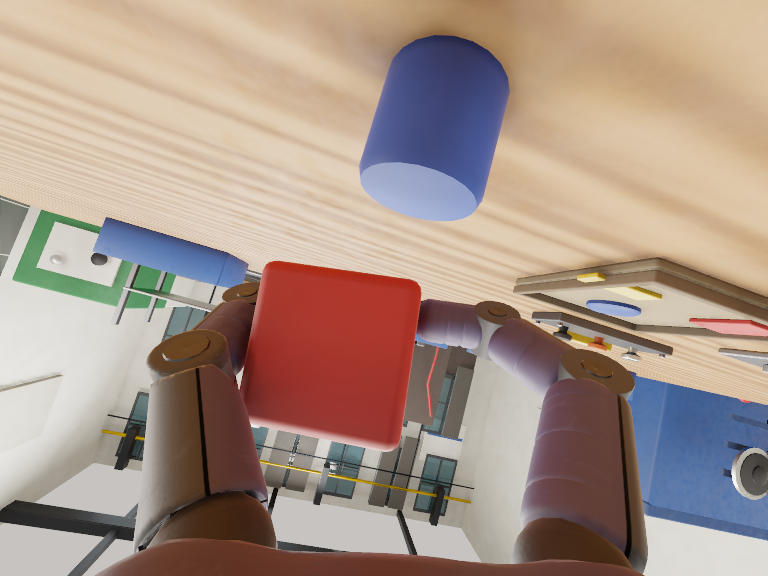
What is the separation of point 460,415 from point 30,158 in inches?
343.50

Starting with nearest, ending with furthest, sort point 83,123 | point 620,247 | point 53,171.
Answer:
point 620,247 < point 83,123 < point 53,171

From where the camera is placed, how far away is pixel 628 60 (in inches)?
4.42

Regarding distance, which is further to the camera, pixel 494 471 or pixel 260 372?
pixel 494 471

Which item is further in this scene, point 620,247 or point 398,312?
point 620,247

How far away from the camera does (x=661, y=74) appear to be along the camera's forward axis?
0.114 meters

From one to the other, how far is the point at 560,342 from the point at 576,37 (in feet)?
0.357

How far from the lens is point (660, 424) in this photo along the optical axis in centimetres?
227.3

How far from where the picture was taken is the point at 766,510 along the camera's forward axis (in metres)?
2.383

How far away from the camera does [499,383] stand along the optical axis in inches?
327.37

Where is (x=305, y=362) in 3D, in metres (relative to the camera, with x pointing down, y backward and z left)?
(0.022, -0.088, 0.023)

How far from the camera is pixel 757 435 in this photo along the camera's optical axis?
94.99 inches

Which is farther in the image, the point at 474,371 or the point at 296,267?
the point at 474,371

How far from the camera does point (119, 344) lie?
636.9cm

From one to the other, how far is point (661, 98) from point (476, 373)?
9015 mm

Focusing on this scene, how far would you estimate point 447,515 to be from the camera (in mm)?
8060

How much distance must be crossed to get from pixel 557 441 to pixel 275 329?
0.076 metres

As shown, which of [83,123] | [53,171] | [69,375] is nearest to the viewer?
[83,123]

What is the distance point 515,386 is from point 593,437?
28.234 feet

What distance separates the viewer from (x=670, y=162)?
0.154 meters

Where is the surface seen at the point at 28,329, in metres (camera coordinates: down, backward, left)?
(0.583, -4.291, 4.994)

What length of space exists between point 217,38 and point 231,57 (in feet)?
0.036

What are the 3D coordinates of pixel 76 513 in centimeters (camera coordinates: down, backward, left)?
(369.3, -500.2, 503.6)
